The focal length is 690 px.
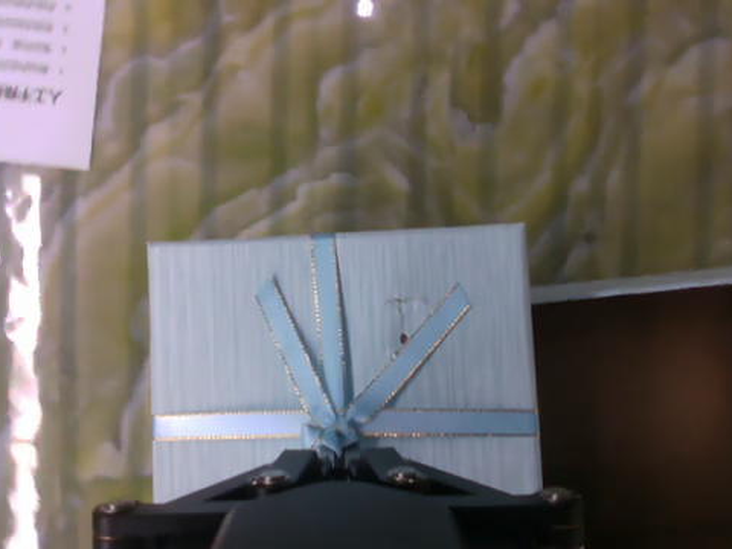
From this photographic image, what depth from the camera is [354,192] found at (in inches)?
15.22

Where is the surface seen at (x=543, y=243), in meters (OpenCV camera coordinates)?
(0.100, -0.018, 0.389)

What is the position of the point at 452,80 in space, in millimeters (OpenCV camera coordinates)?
(48, -108, 384)

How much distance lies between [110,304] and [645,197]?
0.307 m

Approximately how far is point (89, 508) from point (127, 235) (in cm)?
15.8

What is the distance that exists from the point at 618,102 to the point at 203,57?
232 millimetres

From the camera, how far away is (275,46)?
1.254 feet

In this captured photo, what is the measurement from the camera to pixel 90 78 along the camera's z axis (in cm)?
38.2

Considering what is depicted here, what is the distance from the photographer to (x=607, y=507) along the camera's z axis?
388 millimetres

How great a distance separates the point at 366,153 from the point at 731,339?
0.736 feet

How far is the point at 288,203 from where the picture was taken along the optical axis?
0.387 meters

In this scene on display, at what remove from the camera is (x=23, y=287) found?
1.275ft

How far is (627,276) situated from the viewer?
1.276ft

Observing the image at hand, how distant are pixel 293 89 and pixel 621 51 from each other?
182 millimetres

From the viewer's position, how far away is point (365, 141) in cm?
38.5

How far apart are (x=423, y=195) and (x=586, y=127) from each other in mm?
98

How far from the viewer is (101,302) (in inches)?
15.33

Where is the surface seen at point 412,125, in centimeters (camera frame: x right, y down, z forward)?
(2.6, -8.3, 38.5)
